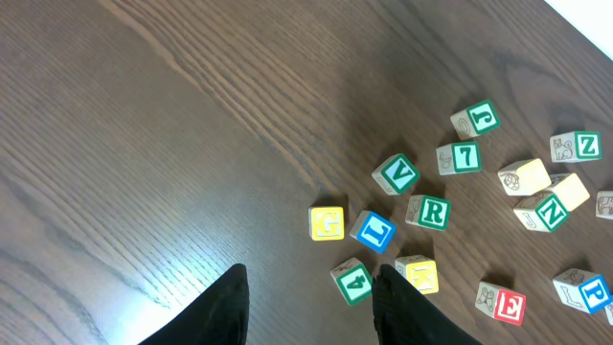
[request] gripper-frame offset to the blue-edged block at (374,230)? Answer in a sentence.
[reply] The gripper should go 6.2 centimeters right, 10.6 centimeters down and 17.0 centimeters forward.
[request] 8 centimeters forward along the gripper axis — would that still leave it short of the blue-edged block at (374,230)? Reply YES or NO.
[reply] YES
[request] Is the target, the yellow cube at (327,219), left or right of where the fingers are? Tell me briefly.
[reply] Right, I think.
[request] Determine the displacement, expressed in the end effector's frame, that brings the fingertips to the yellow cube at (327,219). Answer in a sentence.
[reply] The hand-frame displacement from the fingertips to the yellow cube at (327,219) is 1.7 centimeters right, 9.6 centimeters down and 17.2 centimeters forward.
